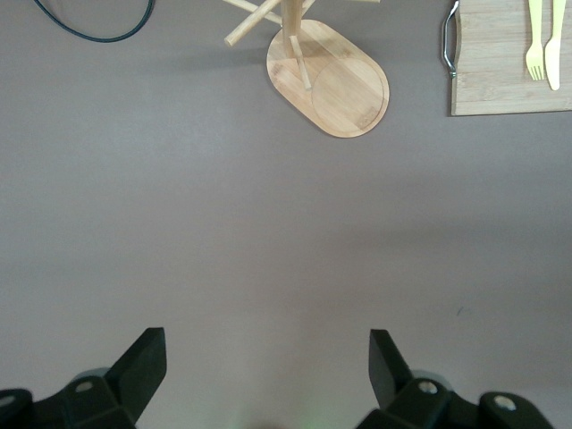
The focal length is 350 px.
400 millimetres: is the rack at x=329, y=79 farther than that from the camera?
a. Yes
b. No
a
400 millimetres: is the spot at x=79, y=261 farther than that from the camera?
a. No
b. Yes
b
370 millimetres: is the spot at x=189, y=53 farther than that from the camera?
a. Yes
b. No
a
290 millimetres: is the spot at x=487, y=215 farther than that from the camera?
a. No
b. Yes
b
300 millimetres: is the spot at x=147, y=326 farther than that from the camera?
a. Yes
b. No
a
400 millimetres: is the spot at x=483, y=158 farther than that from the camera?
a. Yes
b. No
a
